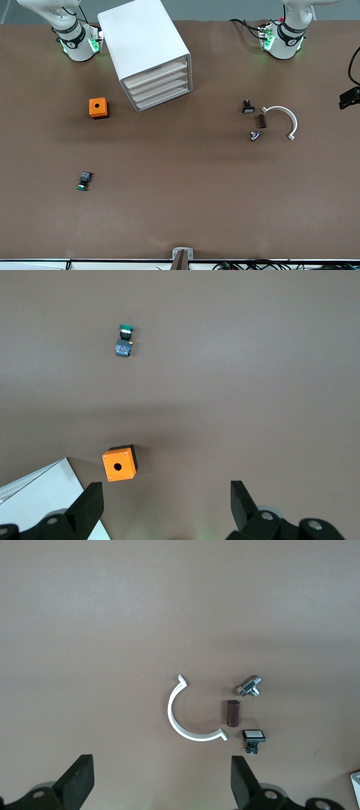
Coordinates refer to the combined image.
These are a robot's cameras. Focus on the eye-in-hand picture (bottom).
**Not the pixel distance, the real one: how far is the point at <49, 593> from the table at <161, 779>? Report lengths in m. Number only.**
0.546

**Find the depth of the point at <220, 764>. Report lengths in m. Number only.**
0.622

**Camera distance of the table at <161, 779>? Report lengths in m. Number only.**
0.638

**So is the point at <268, 703> further from the camera than 1 metre, would you say? Yes or no?**
No

